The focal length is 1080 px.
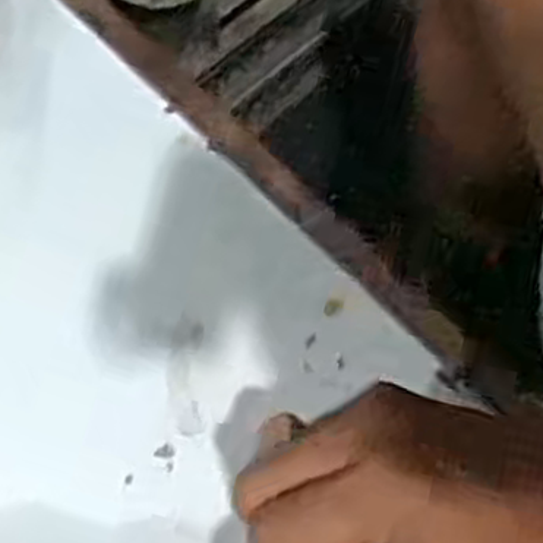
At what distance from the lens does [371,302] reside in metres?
0.622

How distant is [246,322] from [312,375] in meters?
0.047

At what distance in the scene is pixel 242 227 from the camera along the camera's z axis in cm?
64.0

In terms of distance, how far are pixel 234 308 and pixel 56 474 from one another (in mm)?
135

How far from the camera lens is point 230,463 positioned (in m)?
0.596

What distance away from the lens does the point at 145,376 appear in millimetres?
609

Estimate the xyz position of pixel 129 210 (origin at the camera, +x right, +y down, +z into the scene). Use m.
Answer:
(-0.085, -0.037, 0.644)

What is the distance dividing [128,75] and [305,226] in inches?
5.84

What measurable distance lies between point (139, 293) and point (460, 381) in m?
0.186

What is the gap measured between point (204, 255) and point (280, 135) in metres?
0.322

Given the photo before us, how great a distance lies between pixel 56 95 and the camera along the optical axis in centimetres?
66.9

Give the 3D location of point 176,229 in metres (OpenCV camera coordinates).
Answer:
(-0.056, -0.025, 0.639)

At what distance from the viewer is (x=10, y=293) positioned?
24.55 inches

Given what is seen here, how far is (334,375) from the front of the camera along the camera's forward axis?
0.614 meters

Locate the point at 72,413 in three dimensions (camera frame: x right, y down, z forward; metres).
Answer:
(-0.110, 0.078, 0.601)

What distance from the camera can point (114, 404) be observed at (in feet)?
1.981

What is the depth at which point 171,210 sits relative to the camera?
644mm

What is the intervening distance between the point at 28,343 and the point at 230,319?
11.5 centimetres
